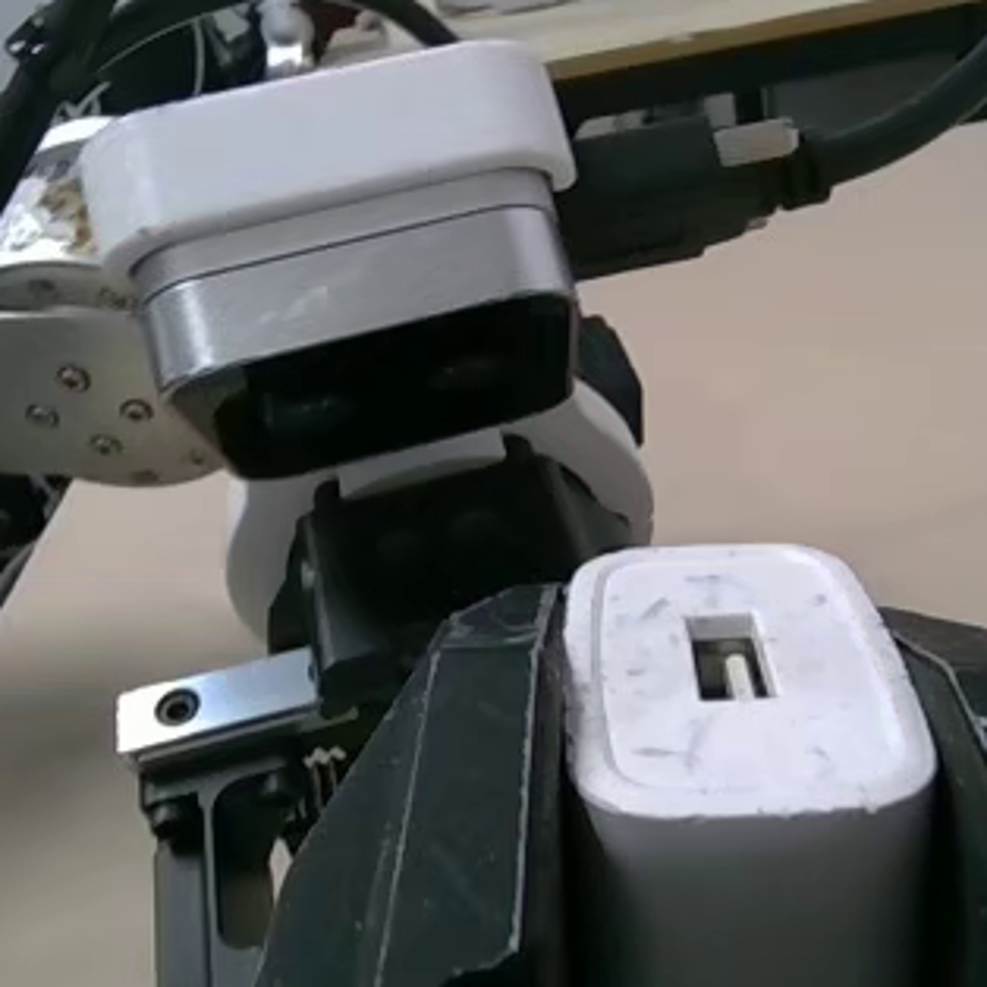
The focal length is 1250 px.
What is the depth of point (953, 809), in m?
0.070
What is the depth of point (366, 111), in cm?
11.1
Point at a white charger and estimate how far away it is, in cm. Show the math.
Location: (743, 721)
Edges: (586, 901), (922, 884)
Apparent size = √((922 − 586)² + (901 − 884)²) = 336 px
True size ≈ 1.9 cm
Depth = focal length × true size ÷ apparent size = 1250 × 1.9 ÷ 336 = 7.1 cm
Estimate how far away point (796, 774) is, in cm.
6.9
